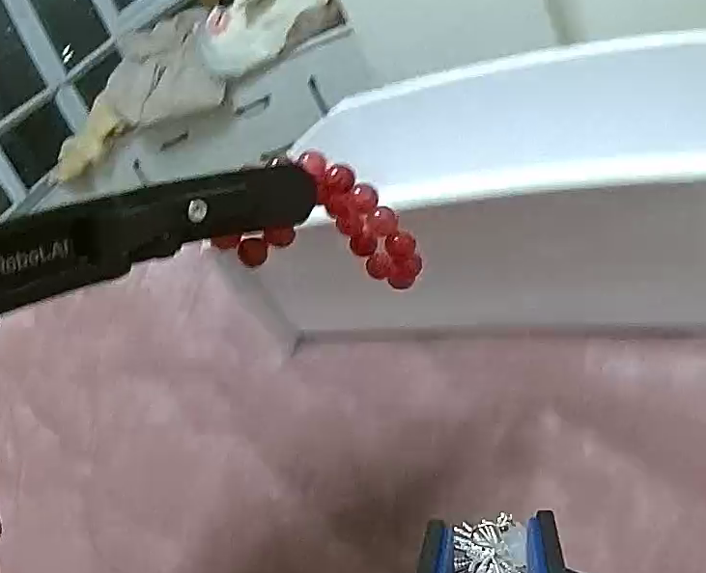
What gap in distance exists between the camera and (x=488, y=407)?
28.5 cm

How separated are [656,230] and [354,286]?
179 mm

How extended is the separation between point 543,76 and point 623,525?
29.2 cm

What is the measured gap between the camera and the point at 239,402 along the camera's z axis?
0.398 meters

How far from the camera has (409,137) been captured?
0.454 m

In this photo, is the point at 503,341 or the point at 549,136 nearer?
the point at 503,341

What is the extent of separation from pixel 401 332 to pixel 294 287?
75mm

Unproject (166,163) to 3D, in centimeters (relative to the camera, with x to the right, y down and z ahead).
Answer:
(-66.2, -43.8, 198.6)

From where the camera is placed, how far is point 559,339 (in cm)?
29.6

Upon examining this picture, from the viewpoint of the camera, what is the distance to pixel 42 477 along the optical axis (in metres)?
0.463

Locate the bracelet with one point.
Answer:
[361,217]

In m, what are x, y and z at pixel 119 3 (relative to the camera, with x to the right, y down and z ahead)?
(-1.107, -1.285, 2.320)

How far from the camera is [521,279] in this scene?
0.289 meters

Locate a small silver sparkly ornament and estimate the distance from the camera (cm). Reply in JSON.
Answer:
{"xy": [487, 557], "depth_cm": 13.3}

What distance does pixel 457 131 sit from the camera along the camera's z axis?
1.407 feet

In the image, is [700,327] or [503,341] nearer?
[700,327]

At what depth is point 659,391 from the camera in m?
0.236

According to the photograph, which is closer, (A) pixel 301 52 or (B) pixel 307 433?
(B) pixel 307 433

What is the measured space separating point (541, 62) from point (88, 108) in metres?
2.964
